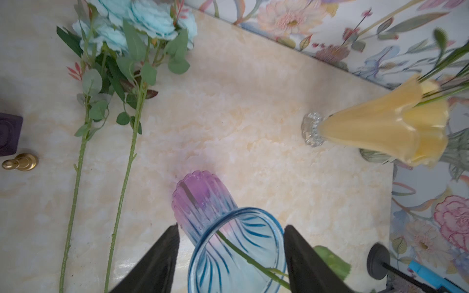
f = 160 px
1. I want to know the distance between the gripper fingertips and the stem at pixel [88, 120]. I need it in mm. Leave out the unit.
277
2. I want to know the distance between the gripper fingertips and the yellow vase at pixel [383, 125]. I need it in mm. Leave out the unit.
316
